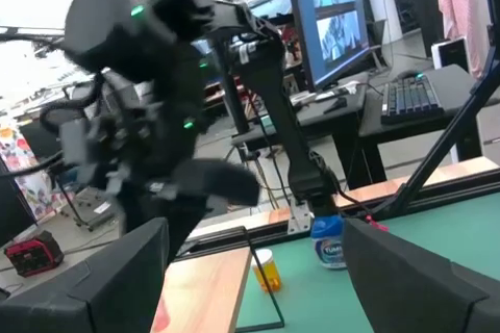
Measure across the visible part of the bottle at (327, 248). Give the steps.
Actual size ≈ 9.0 cm
Endpoints: (326, 217), (329, 268)
Apparent size = √((329 - 326)² + (268 - 217)²) = 51 px
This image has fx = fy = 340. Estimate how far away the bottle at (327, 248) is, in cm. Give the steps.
Distance from the camera = focal length × actual size / apparent size = 340 × 9.0 / 51 = 60.0 cm
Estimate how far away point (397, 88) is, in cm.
119.2
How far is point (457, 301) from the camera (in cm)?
6.0
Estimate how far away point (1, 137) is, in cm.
408.8
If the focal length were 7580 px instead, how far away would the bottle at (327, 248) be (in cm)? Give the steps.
Distance from the camera = focal length × actual size / apparent size = 7580 × 9.0 / 51 = 1337.6 cm
